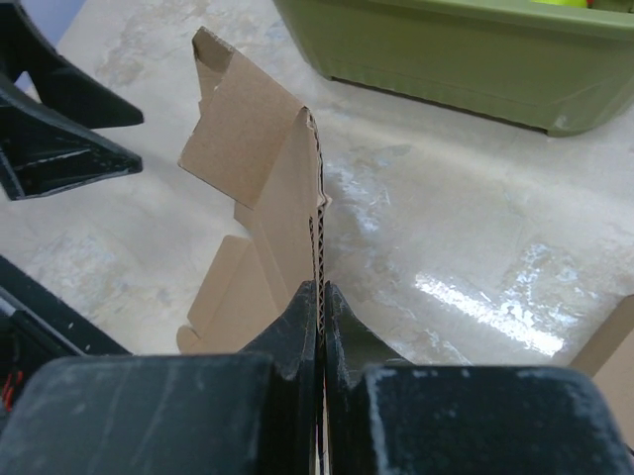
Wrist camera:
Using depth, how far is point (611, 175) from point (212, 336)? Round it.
approx. 0.41 m
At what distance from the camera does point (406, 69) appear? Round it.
approx. 0.35 m
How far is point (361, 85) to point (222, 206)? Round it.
approx. 0.21 m
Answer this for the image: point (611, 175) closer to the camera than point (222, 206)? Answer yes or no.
yes
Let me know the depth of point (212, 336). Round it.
approx. 0.40 m
